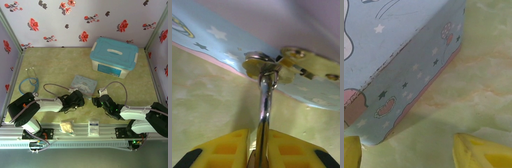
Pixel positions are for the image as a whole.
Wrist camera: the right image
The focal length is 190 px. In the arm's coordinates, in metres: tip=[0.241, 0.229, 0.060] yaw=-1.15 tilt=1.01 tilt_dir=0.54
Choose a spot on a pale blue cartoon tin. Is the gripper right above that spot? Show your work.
Pale blue cartoon tin: pixel (367, 26)
Going straight down, the gripper lands at: (421, 157)
Offset right in the picture ≈ -0.015 m
Offset up in the picture ≈ 0.058 m
Picture right, in the arm's axes = (cos(yaw), sin(yaw)) = (cos(-1.15), sin(-1.15)) = (0.408, -0.913)
Picture up, in the arm's axes = (-sin(yaw), cos(yaw)) = (0.913, 0.408)
Move = offset right * picture right + offset up * picture up = -0.015 * (0.408, -0.913) + 0.058 * (0.913, 0.408) = (0.047, 0.037) m
Target = tip + move = (0.241, 0.229) + (0.047, 0.037) = (0.288, 0.266) m
Length of the move = sqrt(0.047^2 + 0.037^2) = 0.060 m
Lined up (within 0.02 m)? 0.060 >= 0.02, so no
